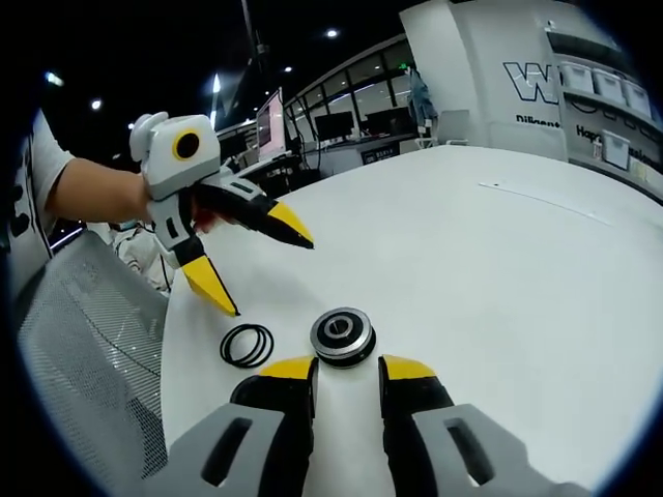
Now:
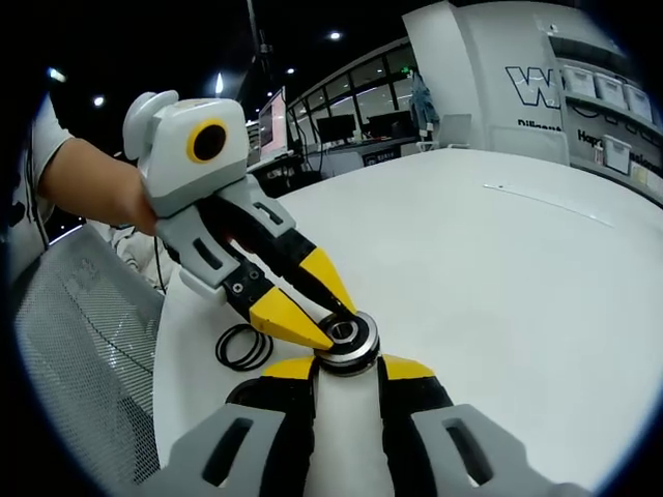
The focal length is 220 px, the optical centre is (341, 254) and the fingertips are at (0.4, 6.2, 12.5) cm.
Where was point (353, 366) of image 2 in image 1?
[349, 359]
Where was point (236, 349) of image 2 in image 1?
[240, 348]
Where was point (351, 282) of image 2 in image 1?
[349, 279]
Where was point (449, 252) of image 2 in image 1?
[442, 251]
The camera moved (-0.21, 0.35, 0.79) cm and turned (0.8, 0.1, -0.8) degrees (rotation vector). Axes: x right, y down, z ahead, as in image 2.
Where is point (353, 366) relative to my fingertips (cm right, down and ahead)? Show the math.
In image 1: (349, 359)
Lens distortion: small
Without the rotation = (349, 359) rotated by (-0.8, -0.1, 0.8) degrees = (347, 363)
Shift in x = 347 − 353 = -6 px, too small to triangulate
Estimated depth ≈ 11.7 cm
Right of the camera ≈ 0.7 cm
Down from the camera ≈ 6.6 cm
From the fingertips = (right, down, depth) − fingertips = (0.7, 6.6, 11.7) − (0.4, 6.2, 12.5) = (0.3, 0.4, -0.8) cm
Between the fingers? yes
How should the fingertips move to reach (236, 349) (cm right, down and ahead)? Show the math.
In image 1: (240, 348)
Lens distortion: too large to triangulate
Estimated depth ≈ 15.5 cm
Right of the camera ≈ -8.7 cm
Down from the camera ≈ 7.8 cm
From the fingertips = (right, down, depth) − fingertips = (-8.7, 7.8, 15.5) − (0.4, 6.2, 12.5) = (-9.1, 1.6, 3.0) cm
Between the fingers? no
